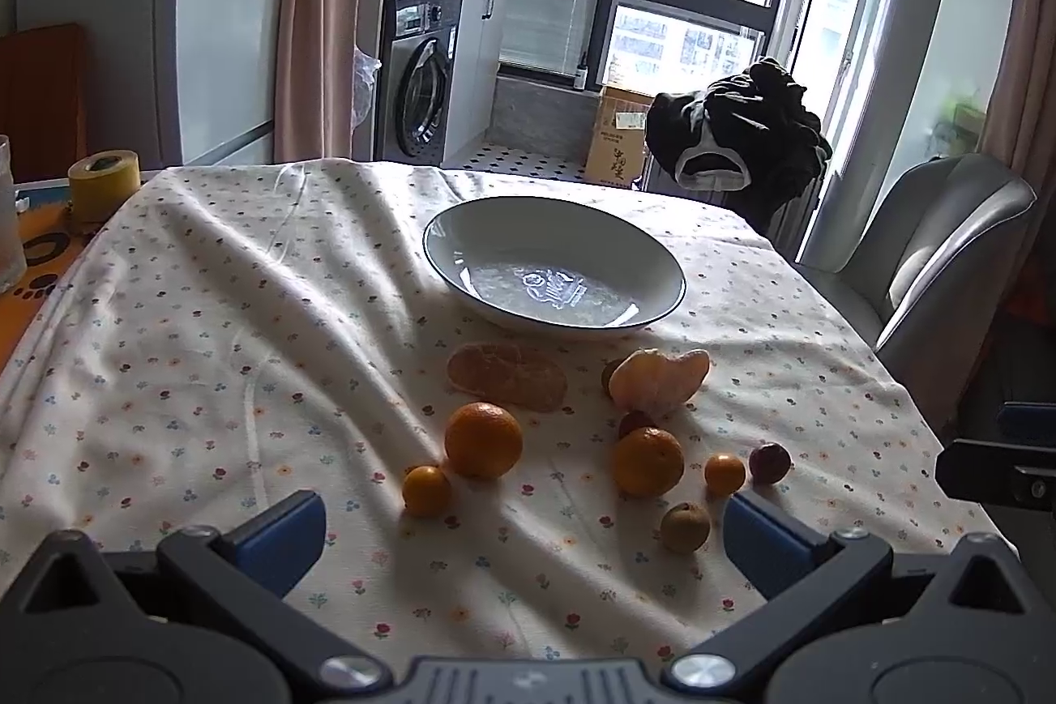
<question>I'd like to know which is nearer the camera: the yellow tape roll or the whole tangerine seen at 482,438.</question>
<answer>The whole tangerine, it seems.</answer>
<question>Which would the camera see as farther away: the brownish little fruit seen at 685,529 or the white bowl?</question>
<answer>The white bowl is farther.</answer>
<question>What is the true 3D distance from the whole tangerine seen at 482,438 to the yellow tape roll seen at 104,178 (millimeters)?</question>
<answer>Roughly 478 millimetres.</answer>
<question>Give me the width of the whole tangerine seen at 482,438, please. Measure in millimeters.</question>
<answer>Looks like 40 millimetres.</answer>
